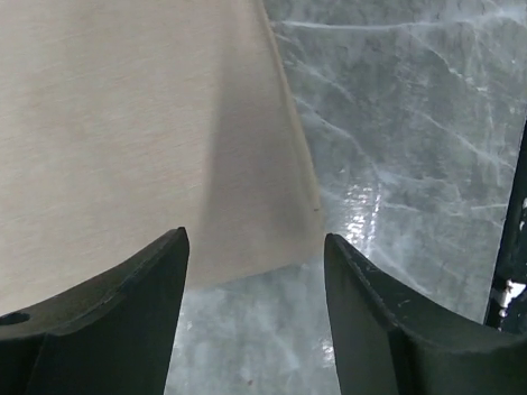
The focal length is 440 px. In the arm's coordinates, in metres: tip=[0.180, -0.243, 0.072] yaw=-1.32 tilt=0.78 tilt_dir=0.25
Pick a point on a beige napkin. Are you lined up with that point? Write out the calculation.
Beige napkin: pixel (105, 107)
Where the gripper would land if lowered straight down: (260, 213)
Error right in the picture ~ -0.072 m
Error up in the picture ~ 0.049 m
Picture right, in the arm's axes = (cos(yaw), sin(yaw)) = (cos(-1.32), sin(-1.32)) = (0.248, -0.969)
Picture up, in the arm's axes = (-sin(yaw), cos(yaw)) = (0.969, 0.248)
Move = error right * picture right + error up * picture up = -0.072 * (0.248, -0.969) + 0.049 * (0.969, 0.248) = (0.030, 0.082) m
Target = tip + move = (0.180, -0.243) + (0.030, 0.082) = (0.210, -0.161) m
Length of the move = sqrt(0.030**2 + 0.082**2) = 0.087 m
Lined up (within 0.02 m)? 0.087 >= 0.02, so no
